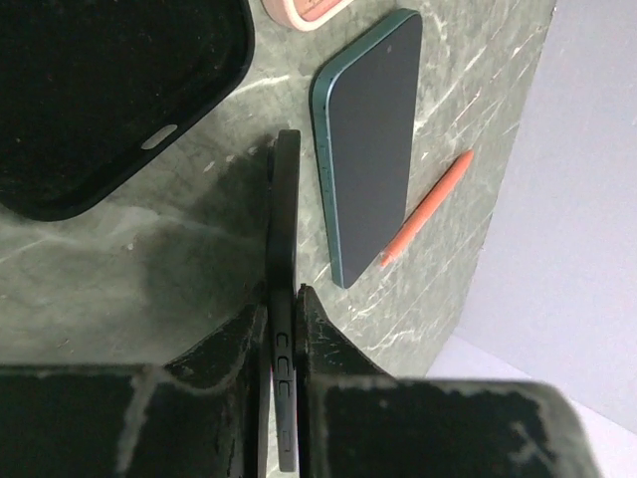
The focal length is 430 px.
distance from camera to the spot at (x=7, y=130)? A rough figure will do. It's 8 cm away.
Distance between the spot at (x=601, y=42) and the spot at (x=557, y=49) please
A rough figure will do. I'd say 4 cm.
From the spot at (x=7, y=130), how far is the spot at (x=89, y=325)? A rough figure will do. 6 cm
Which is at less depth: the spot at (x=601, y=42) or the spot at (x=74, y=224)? The spot at (x=74, y=224), by the look of it.
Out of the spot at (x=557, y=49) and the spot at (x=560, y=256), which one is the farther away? Probably the spot at (x=560, y=256).
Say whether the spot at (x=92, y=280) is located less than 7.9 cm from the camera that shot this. no
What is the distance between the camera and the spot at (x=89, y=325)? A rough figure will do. It's about 13 cm away.
